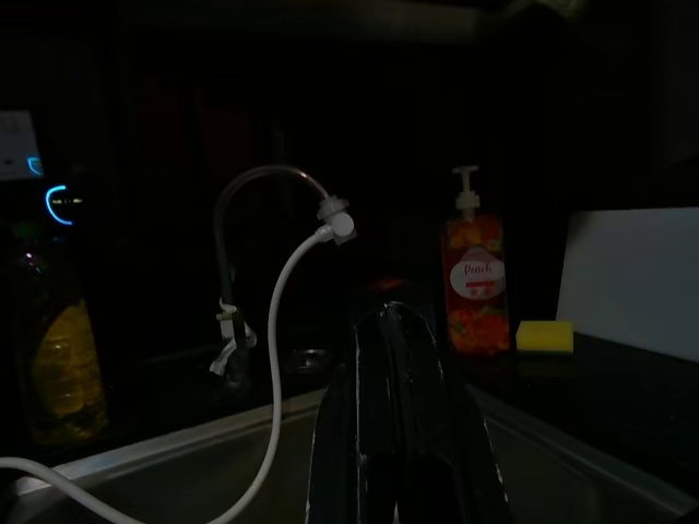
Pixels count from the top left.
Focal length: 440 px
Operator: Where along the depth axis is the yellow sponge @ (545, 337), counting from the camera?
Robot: 624 mm
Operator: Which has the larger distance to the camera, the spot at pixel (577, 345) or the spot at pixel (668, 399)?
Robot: the spot at pixel (577, 345)
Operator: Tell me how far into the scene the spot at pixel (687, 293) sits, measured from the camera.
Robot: 564 mm
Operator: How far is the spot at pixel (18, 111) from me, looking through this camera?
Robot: 544 mm
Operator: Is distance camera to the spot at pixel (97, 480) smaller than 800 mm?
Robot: yes
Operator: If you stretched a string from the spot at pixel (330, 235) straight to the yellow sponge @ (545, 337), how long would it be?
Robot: 343 mm
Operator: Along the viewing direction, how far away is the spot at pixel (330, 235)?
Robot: 551 mm
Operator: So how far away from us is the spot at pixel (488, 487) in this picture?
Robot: 62 mm
